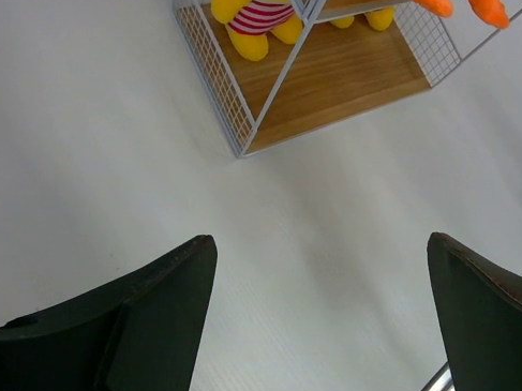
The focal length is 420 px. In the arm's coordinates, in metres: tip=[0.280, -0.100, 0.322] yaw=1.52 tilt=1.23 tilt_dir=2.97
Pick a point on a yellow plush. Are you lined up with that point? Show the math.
Yellow plush: pixel (253, 8)
Where the gripper would land if lowered vertically: (223, 304)
Gap right in the image ≈ -0.003 m
Gap up in the image ≈ 0.294 m
Image right, in the arm's axes = (cos(yaw), sin(yaw)) = (cos(1.52), sin(1.52)) = (0.051, 0.999)
Image up, in the arm's axes = (-sin(yaw), cos(yaw)) = (-0.999, 0.051)
Move = gap right · image right + gap up · image up = -0.003 · (0.051, 0.999) + 0.294 · (-0.999, 0.051) = (-0.294, 0.012) m
New position = tip + move = (0.280, -0.100) + (-0.294, 0.012) = (-0.014, -0.088) m
Distance to move = √((-0.294)² + 0.012²) = 0.294 m
Lined up (within 0.02 m)? 0.294 ≥ 0.02, so no
